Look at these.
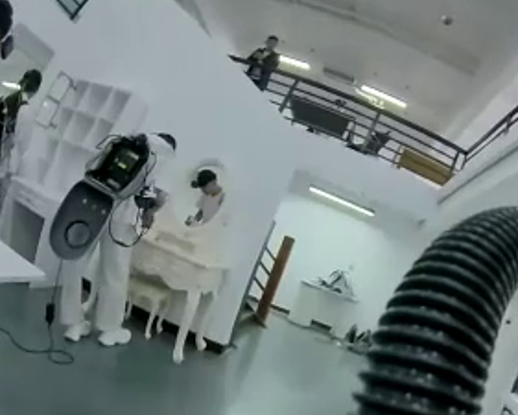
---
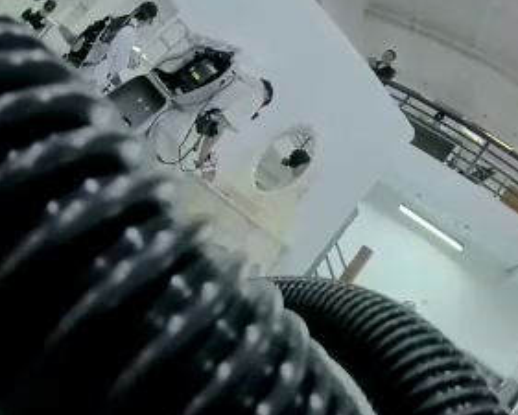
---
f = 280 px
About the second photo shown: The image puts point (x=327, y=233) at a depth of 203cm.
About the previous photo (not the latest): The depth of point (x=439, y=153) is 415cm.
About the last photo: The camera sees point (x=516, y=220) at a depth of 261cm.
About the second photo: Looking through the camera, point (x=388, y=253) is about 420cm away.
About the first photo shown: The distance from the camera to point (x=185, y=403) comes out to 155cm.
